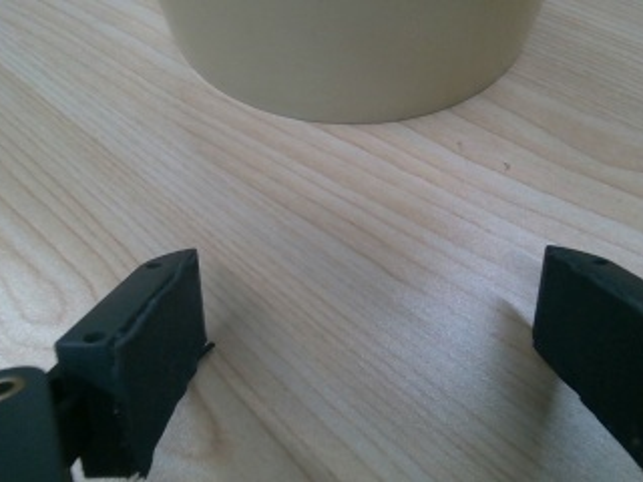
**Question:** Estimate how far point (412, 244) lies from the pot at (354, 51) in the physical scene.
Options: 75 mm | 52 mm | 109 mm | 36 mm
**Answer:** 52 mm

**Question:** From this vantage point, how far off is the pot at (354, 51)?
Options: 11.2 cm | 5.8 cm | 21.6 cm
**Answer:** 11.2 cm

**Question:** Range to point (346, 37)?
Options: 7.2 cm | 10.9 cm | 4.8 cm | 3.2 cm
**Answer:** 10.9 cm

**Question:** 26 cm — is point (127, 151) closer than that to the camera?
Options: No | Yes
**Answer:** Yes

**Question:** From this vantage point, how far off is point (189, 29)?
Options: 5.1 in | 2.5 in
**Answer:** 5.1 in

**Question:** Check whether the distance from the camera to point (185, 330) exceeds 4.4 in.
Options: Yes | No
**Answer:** No

